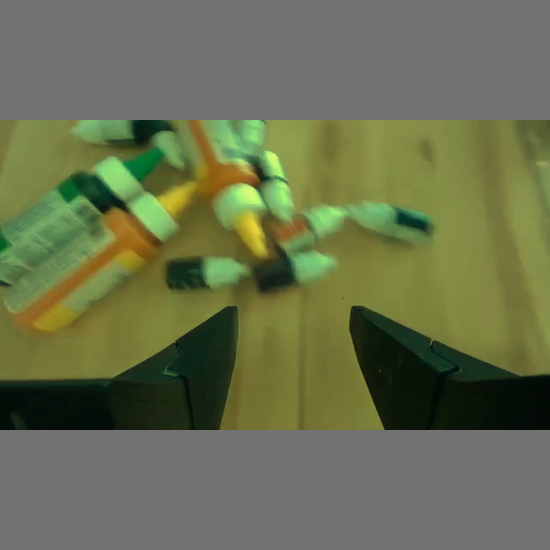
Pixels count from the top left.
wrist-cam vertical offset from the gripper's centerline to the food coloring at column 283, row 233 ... Up 0.8 in
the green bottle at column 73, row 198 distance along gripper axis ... 2.6 in
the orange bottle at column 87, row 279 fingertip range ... 4.8 in
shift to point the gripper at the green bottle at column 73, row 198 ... Left 4.9 in, up 1.6 in
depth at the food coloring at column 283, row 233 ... 6.4 in
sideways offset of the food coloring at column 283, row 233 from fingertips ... Left 0.2 in
